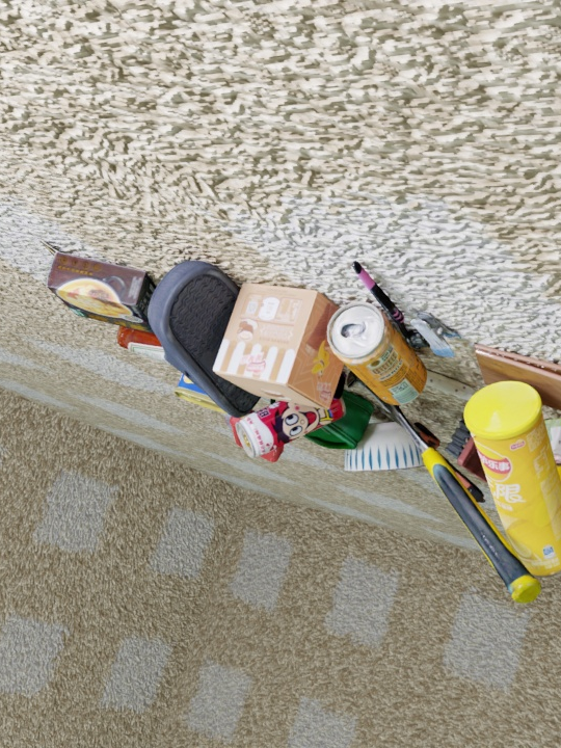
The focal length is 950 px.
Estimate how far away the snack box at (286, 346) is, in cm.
91.8
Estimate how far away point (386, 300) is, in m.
0.826
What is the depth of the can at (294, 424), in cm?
120.2
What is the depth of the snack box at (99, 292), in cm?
106.2
